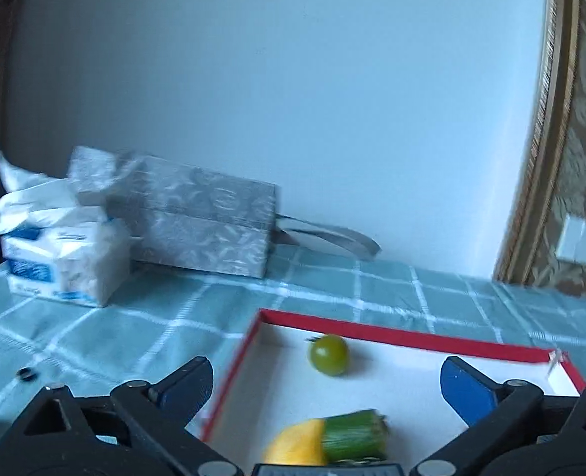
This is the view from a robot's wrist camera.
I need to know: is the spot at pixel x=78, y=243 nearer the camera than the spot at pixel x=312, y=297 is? Yep.
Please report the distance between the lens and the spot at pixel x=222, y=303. The z-distance from the camera to the spot at pixel x=222, y=303 is 0.398 m.
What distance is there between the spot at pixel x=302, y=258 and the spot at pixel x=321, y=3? The spot at pixel x=321, y=3 lies at a distance from the spot at pixel x=302, y=258 of about 0.505 m.
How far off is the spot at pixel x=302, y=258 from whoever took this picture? The range from the camera to the spot at pixel x=302, y=258 is 0.558 m.
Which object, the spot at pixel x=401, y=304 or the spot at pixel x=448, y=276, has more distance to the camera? Of the pair the spot at pixel x=401, y=304 and the spot at pixel x=448, y=276, the one farther out is the spot at pixel x=448, y=276.
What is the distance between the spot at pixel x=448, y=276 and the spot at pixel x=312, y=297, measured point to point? distance from the spot at pixel x=448, y=276 to the spot at pixel x=312, y=297 is roughly 0.267 m
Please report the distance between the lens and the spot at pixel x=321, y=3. Seen from the camera, the spot at pixel x=321, y=3 lies at a depth of 0.635 m.
